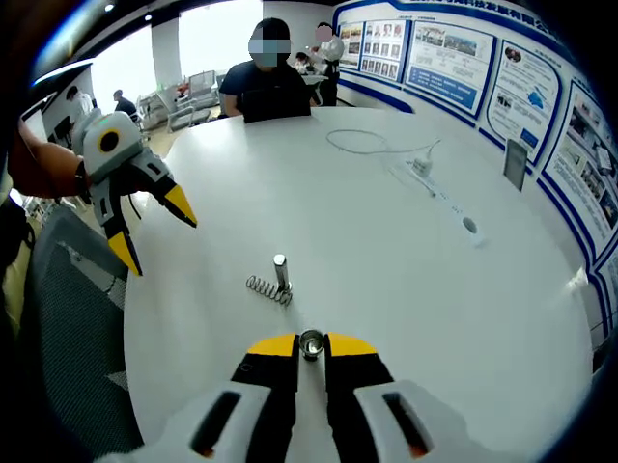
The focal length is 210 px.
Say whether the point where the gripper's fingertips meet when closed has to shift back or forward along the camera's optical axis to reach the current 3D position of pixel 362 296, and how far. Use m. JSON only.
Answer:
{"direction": "forward", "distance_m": 0.095}

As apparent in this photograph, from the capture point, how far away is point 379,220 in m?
0.300

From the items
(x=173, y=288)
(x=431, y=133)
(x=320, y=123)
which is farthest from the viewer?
(x=431, y=133)

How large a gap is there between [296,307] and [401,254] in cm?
15.7

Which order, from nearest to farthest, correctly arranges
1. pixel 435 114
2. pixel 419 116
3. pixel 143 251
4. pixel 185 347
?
1. pixel 185 347
2. pixel 143 251
3. pixel 419 116
4. pixel 435 114

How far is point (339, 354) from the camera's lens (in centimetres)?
8.1

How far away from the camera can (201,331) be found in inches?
7.09

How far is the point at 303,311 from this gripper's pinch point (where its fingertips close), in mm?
84

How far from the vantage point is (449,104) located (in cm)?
149.8

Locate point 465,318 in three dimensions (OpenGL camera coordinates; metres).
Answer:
(0.204, -0.108, -0.198)

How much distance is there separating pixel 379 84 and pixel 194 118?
8.850 ft

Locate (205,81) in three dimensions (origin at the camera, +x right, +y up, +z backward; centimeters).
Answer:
(-168.7, 245.8, -213.2)

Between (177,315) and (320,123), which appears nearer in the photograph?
(177,315)

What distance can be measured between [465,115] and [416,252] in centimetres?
224.3

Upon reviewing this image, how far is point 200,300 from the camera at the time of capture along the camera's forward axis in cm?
20.3

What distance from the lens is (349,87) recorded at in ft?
10.253

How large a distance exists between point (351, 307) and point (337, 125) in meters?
0.544

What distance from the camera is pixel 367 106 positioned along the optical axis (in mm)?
2899

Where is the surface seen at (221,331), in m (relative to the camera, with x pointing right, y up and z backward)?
(-0.097, -0.099, -0.184)

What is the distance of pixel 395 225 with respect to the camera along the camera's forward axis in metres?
0.295

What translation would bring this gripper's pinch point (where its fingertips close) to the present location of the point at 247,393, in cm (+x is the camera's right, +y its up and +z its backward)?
(-2.5, 1.2, 7.7)

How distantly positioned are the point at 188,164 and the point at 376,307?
0.479m

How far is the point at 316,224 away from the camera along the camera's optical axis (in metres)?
0.286

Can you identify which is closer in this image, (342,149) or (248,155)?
(248,155)

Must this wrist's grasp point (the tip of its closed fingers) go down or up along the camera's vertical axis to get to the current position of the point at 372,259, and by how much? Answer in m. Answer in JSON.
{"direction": "up", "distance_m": 0.034}

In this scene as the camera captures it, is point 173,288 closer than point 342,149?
Yes

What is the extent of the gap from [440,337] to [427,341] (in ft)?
0.071
